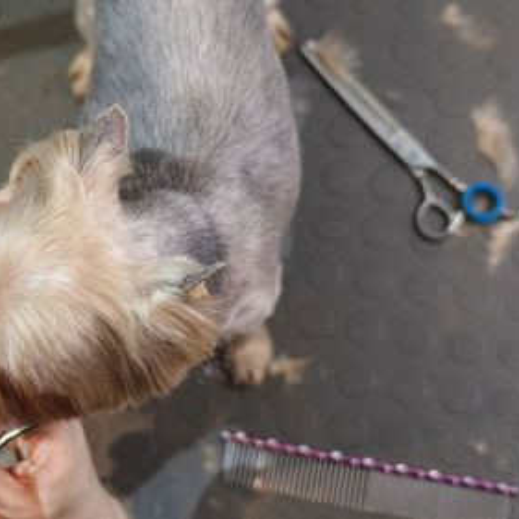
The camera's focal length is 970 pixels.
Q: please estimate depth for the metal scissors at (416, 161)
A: roughly 0.679 m
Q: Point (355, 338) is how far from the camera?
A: roughly 0.675 m
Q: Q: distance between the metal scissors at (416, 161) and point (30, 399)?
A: roughly 0.355 m
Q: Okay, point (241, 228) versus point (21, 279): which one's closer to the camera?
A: point (21, 279)
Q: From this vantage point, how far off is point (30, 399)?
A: roughly 0.444 m
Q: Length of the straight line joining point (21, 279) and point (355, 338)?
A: roughly 0.312 m
